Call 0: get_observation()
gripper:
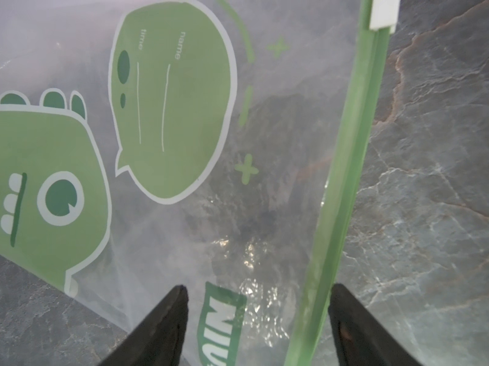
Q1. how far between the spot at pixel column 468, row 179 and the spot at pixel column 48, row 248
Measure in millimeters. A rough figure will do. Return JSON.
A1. {"result_mm": 321}

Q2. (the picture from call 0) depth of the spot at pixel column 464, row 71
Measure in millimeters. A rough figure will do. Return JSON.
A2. {"result_mm": 122}

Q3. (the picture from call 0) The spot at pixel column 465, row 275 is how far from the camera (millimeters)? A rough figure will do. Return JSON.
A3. {"result_mm": 114}

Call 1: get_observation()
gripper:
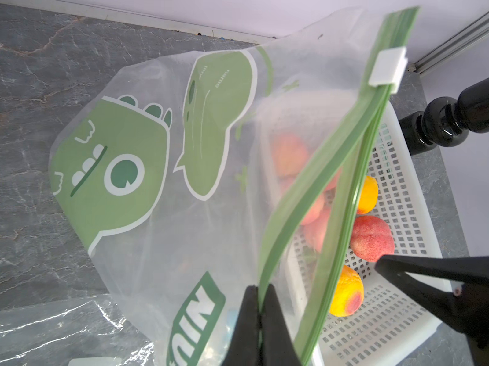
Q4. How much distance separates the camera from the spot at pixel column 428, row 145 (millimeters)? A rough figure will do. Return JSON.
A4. {"result_mm": 442}

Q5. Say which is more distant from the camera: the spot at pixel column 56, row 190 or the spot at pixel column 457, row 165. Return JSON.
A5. {"result": "spot at pixel column 457, row 165"}

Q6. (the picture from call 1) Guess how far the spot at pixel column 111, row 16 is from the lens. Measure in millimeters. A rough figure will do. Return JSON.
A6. {"result_mm": 330}

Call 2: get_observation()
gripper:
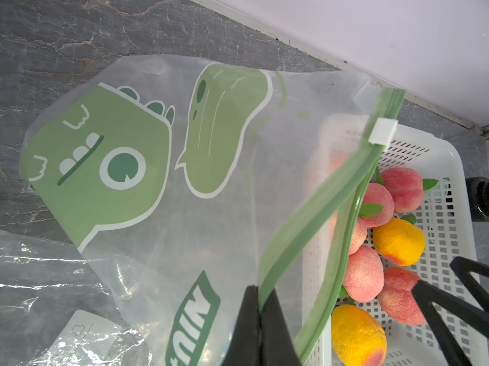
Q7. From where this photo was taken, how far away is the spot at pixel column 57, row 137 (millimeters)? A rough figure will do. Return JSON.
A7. {"result_mm": 259}

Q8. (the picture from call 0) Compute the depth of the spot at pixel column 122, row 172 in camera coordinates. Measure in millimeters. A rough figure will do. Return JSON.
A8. {"result_mm": 180}

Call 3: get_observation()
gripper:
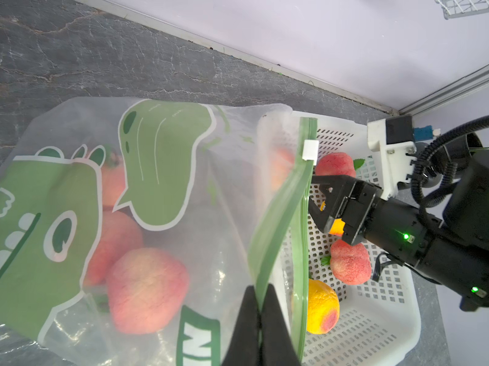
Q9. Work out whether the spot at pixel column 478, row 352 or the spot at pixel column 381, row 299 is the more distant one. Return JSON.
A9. {"result": "spot at pixel column 478, row 352"}

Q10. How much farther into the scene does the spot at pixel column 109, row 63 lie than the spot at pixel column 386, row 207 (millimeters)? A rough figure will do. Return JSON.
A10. {"result_mm": 112}

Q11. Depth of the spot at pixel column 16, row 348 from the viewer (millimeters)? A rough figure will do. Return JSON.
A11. {"result_mm": 224}

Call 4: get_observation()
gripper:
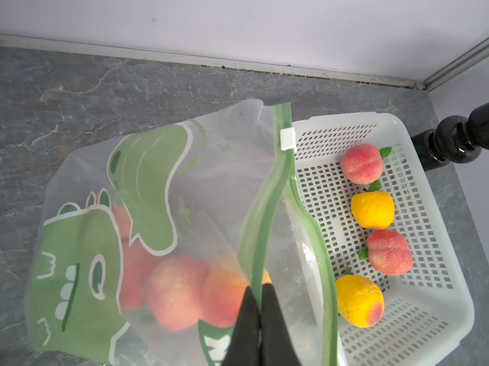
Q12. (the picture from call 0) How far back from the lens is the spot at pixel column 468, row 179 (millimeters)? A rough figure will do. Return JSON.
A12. {"result_mm": 117}

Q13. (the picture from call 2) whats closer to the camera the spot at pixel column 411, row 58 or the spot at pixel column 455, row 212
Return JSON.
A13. {"result": "spot at pixel column 455, row 212"}

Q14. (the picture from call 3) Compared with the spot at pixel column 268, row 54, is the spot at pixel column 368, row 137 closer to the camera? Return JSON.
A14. {"result": true}

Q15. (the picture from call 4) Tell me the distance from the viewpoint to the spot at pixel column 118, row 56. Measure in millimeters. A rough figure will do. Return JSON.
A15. {"result_mm": 361}

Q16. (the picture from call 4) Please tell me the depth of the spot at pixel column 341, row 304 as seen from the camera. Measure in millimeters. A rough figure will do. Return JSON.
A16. {"result_mm": 319}

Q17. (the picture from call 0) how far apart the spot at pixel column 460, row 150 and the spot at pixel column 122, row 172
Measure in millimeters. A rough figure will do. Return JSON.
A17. {"result_mm": 244}

